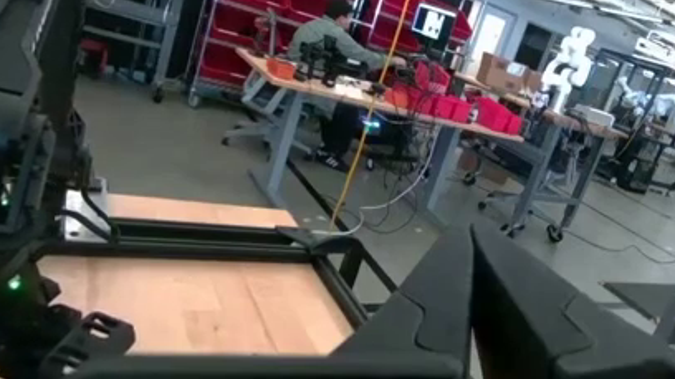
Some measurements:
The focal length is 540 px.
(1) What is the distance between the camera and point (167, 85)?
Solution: Roughly 14.4 ft
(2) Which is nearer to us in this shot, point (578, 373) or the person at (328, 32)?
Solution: Point (578, 373)
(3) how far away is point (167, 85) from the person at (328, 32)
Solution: Roughly 6.4 ft
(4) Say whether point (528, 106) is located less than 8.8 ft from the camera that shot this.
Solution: No
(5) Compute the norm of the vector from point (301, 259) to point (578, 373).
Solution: Roughly 2.6 ft
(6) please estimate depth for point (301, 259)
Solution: Roughly 2.7 ft
